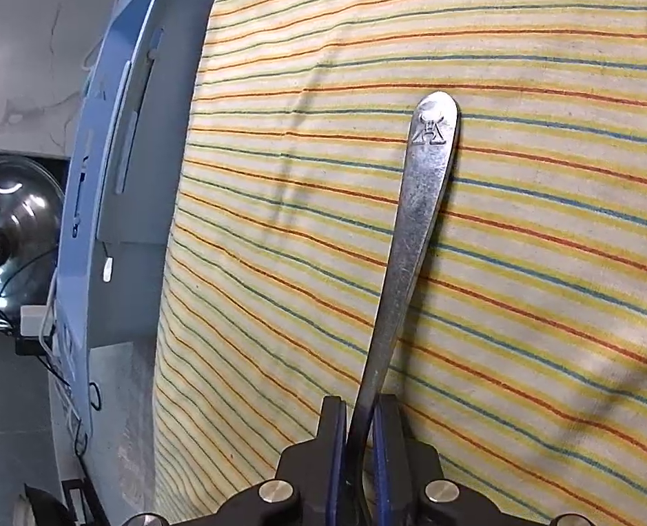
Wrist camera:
**Question:** What is the Euclidean distance between the surface at (449,303) and the surface at (375,143) in mm?
**Answer:** Approx. 57 mm

**Question:** Not the pixel distance, the real one: how far is the surface at (353,34) from the surface at (502,291) in mm?
**Answer:** Approx. 109 mm

**Question:** Can you tell how far the surface at (375,143) is from the camera in mm?
**Answer:** Approx. 132 mm

**Question:** how far away is the surface at (588,13) from the camera in this shot
Answer in mm.
**Answer:** Approx. 80 mm

**Question:** What's the depth to the surface at (625,301) in mm?
**Answer:** Approx. 72 mm

**Question:** Compute the depth of the surface at (449,303) in camera coordinates. Answer in mm.
**Answer:** Approx. 107 mm

